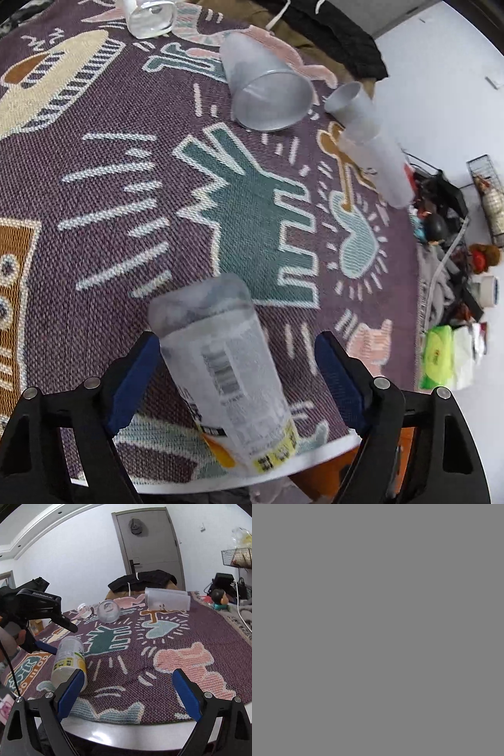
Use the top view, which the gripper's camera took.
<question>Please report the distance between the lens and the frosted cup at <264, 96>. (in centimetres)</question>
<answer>19.8 centimetres</answer>
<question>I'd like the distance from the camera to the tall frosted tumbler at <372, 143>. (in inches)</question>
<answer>10.7 inches</answer>
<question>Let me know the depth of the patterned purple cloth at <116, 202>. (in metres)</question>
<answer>0.149 metres</answer>
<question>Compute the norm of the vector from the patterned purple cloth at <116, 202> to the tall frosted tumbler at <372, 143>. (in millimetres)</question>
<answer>310 millimetres</answer>
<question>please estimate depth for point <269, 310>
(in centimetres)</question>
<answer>19.4 centimetres</answer>
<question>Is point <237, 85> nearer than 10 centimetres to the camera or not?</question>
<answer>No</answer>
